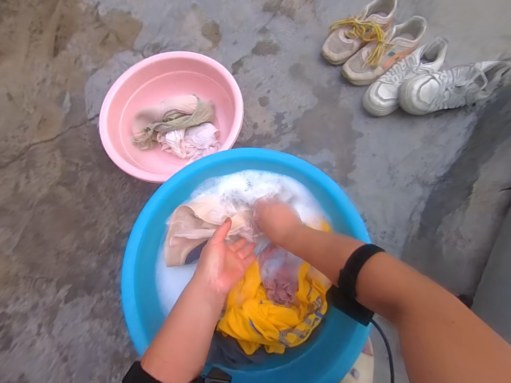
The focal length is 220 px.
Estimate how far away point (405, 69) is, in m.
0.571
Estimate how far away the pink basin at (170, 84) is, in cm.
61.1
